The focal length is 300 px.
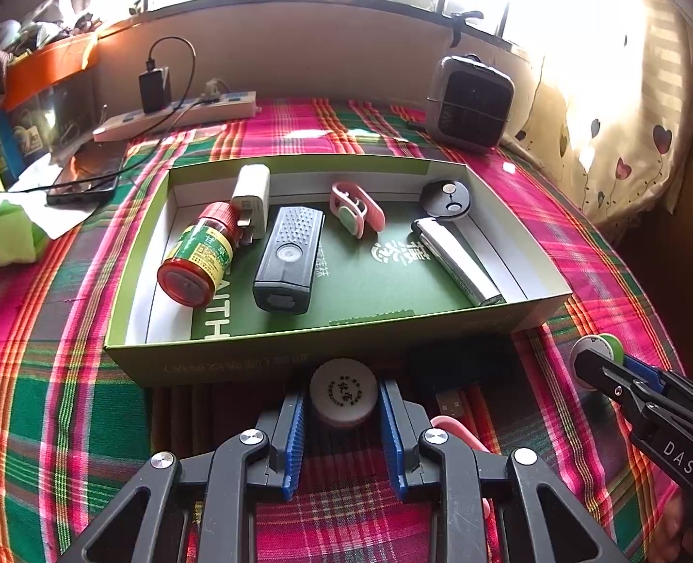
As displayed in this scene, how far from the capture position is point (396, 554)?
79 millimetres

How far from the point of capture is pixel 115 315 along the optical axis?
0.307 ft

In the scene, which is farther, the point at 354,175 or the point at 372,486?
the point at 354,175

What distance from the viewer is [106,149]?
0.25 meters

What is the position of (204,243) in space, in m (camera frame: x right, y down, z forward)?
(-0.068, -0.019, 0.132)

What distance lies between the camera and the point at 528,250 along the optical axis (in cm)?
18.1

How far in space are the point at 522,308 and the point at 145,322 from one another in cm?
19.4

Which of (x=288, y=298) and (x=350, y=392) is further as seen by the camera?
(x=288, y=298)

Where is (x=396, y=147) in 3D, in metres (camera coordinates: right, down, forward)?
(0.061, -0.162, 0.331)

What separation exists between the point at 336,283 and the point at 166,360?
0.10 m

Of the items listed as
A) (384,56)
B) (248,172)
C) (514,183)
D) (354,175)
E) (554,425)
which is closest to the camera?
(554,425)

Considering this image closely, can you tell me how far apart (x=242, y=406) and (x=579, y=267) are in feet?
1.01

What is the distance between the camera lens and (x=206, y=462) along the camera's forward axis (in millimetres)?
65

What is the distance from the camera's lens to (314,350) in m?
0.11

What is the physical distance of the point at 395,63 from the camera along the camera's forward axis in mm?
448

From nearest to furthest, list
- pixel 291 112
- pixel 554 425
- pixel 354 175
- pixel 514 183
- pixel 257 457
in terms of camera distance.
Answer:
pixel 257 457 < pixel 554 425 < pixel 354 175 < pixel 514 183 < pixel 291 112

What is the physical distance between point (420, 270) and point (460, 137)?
28.5 cm

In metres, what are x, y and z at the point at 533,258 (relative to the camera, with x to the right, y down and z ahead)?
(0.129, -0.018, 0.176)

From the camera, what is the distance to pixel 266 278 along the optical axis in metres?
0.13

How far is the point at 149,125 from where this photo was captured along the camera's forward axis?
31.0cm

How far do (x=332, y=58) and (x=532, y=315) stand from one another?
52.7cm

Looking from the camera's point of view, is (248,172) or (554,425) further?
(248,172)

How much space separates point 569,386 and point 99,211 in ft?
1.26
